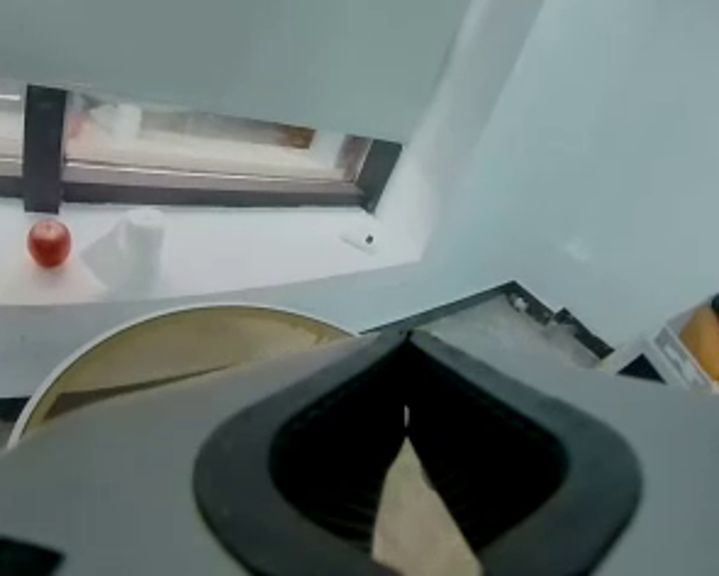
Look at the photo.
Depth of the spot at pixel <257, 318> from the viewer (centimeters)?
About 66.9 cm.
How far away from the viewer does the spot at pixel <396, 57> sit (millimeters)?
About 773 mm.
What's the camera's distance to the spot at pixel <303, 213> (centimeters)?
About 108.3 cm.
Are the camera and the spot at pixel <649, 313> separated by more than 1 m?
Yes.
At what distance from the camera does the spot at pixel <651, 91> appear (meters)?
About 1.180 m.
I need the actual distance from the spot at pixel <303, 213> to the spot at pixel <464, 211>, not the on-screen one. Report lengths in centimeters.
About 48.3 cm.
